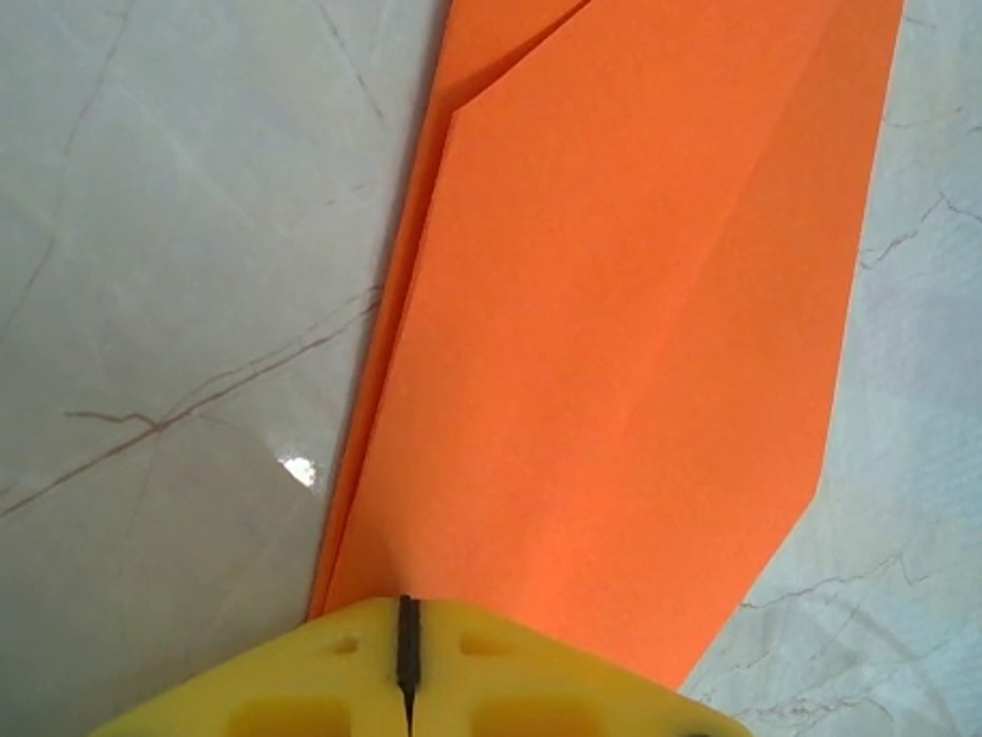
Along the viewing direction, how far away is the bright orange paper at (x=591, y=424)? (Unit: cm) Roughly is fine.
Answer:
Roughly 11 cm
Which way to the bright orange paper from the tool tip, left or right?
Answer:
Right
